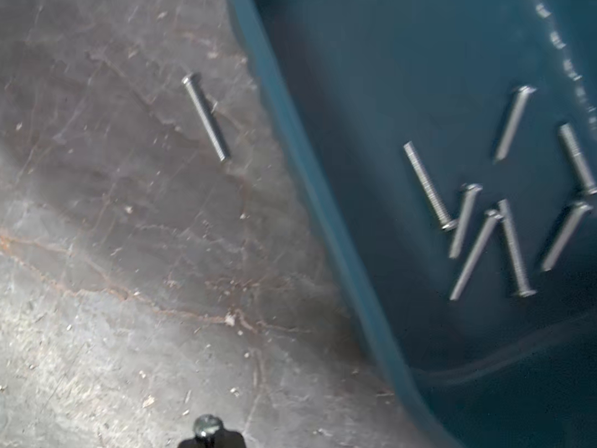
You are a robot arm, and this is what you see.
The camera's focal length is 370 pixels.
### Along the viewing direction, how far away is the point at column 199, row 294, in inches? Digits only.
7.0

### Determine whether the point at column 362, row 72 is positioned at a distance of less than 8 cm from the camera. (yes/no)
No.

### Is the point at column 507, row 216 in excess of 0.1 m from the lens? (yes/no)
Yes.

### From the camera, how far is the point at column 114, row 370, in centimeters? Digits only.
16.4

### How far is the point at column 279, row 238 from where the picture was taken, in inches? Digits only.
7.5

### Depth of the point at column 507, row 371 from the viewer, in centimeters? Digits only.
19.4

